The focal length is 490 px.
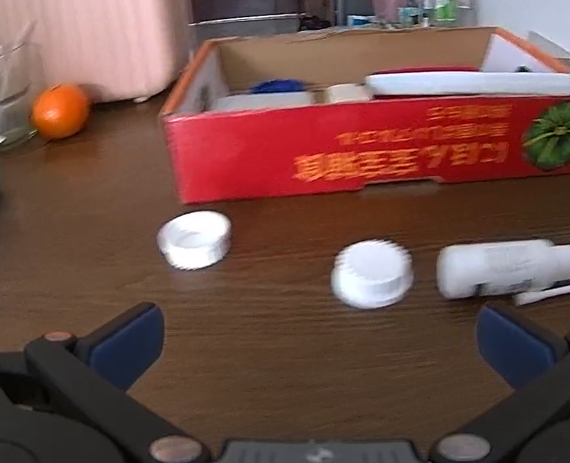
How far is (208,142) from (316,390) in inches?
7.46

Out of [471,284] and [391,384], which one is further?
[471,284]

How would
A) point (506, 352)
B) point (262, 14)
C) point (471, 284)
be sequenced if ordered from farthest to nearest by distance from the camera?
point (262, 14), point (471, 284), point (506, 352)

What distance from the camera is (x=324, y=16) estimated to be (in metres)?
3.822

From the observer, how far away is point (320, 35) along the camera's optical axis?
51.6cm

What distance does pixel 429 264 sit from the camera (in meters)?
0.294

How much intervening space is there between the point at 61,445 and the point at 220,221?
0.265m

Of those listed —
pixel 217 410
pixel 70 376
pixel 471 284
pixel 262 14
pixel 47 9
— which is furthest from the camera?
pixel 262 14

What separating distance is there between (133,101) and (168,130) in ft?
0.928

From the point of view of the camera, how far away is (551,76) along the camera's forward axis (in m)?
0.313

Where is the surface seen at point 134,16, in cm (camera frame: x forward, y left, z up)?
(50.0, 17.4, 23.7)

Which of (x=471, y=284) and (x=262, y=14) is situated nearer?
(x=471, y=284)

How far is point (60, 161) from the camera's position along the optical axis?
460 mm

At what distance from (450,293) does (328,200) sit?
0.433 feet

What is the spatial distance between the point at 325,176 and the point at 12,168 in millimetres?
335

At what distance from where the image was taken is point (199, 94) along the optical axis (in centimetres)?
42.7

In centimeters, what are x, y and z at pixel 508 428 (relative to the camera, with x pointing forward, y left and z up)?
(6.4, -3.2, -3.0)

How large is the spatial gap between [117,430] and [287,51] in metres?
0.514

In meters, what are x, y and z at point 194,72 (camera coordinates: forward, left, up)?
(0.425, 0.083, 0.142)

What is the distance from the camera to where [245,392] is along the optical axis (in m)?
0.230

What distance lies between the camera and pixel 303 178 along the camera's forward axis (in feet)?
1.176

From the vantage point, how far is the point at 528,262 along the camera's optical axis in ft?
0.804

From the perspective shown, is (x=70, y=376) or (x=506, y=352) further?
(x=506, y=352)
